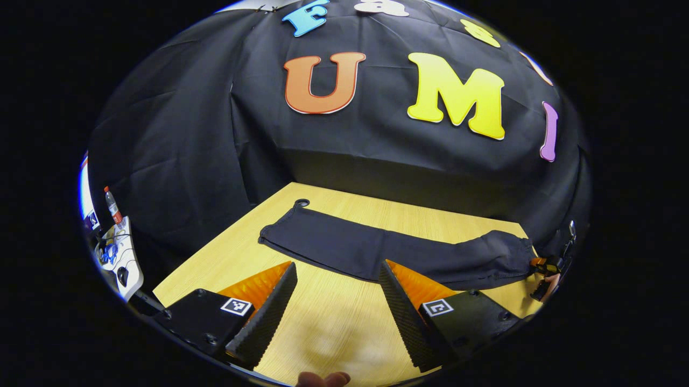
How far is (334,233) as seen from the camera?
447 mm

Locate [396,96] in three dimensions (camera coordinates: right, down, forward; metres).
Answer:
(0.159, -0.339, 0.414)

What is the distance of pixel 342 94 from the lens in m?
0.457

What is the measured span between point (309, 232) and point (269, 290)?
0.352m

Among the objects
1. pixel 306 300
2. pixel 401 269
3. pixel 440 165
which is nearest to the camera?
pixel 401 269

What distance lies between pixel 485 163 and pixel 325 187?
59.8 centimetres

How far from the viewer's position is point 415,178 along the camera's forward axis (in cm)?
52.4

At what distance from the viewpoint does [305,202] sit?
591 mm

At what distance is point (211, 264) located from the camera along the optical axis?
0.294 meters

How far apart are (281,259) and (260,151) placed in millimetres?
549

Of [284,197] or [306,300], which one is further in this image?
[284,197]

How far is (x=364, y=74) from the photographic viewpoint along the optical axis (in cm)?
40.6

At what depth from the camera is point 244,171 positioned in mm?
708

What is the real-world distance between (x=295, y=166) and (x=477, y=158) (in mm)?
655

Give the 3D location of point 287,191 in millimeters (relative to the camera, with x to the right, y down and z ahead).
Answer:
(-222, -26, 664)

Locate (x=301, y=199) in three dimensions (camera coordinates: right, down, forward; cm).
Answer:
(-14.8, 1.1, 60.1)

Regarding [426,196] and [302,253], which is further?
[426,196]

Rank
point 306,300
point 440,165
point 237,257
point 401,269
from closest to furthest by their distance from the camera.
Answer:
point 401,269 < point 306,300 < point 237,257 < point 440,165

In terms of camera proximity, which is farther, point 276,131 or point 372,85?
point 276,131

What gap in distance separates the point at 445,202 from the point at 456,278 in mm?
330

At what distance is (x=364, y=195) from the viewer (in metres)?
0.648

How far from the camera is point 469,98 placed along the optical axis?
32.9 cm

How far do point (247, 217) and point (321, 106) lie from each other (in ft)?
1.564
